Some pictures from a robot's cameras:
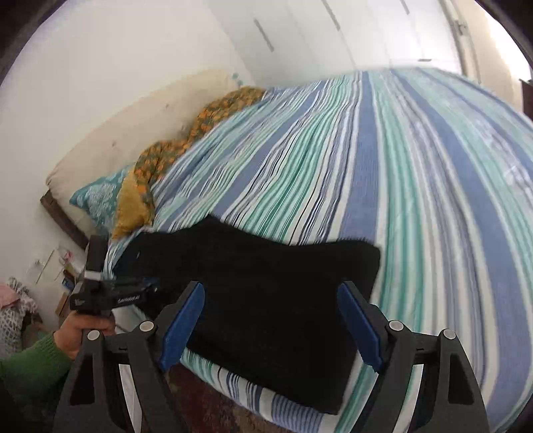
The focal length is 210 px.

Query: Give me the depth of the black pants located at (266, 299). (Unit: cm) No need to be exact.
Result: 23 centimetres.
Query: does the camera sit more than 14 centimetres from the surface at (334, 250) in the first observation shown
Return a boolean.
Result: True
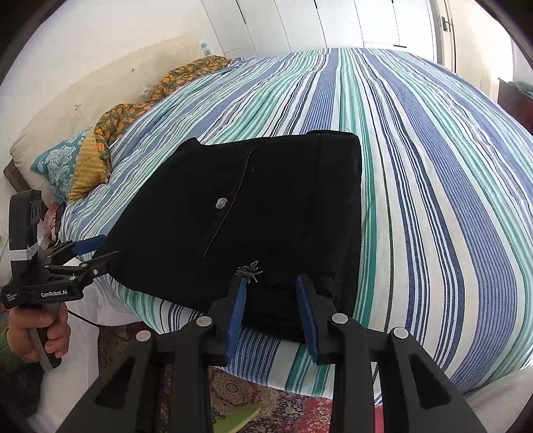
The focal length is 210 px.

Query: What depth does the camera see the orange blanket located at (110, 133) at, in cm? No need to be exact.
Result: 58 centimetres.
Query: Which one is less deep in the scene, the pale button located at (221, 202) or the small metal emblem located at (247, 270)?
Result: The small metal emblem.
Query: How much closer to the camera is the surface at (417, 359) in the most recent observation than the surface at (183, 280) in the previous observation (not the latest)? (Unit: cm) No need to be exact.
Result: 27 centimetres.
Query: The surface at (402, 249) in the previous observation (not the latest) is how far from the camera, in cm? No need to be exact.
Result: 20 centimetres.
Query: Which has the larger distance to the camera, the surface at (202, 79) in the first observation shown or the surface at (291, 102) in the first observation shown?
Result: The surface at (202, 79) in the first observation shown.
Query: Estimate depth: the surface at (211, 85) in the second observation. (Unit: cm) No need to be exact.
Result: 85 centimetres.
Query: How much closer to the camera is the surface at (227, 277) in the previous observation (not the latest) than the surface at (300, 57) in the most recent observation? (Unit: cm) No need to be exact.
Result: 65 centimetres.
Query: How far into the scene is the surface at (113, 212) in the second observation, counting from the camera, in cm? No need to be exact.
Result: 34 centimetres.
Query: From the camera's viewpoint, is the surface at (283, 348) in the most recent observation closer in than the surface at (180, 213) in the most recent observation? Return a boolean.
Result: True
